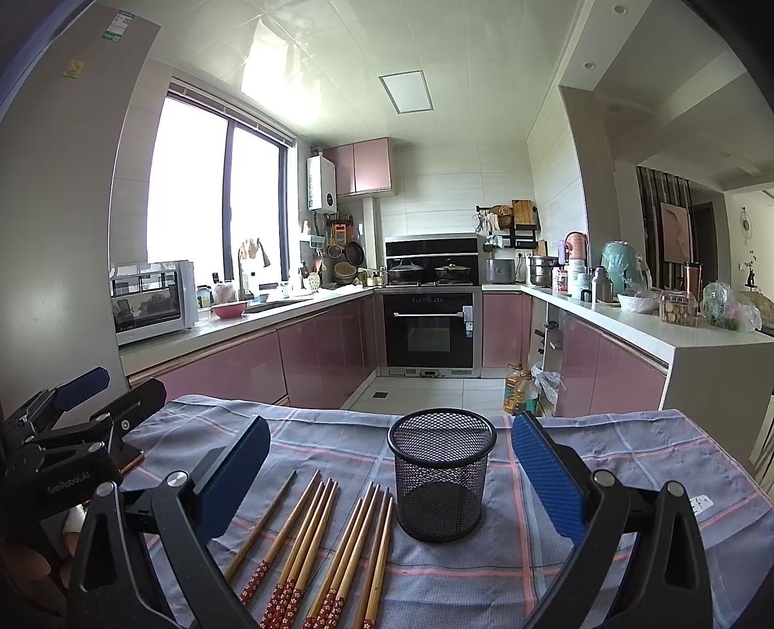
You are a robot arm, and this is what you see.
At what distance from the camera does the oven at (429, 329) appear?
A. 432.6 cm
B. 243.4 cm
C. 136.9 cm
B

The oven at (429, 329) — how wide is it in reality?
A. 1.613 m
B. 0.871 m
B

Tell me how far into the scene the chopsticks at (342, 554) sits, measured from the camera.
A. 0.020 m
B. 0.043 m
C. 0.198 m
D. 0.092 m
C

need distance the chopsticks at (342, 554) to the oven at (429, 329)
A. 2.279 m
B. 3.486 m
A

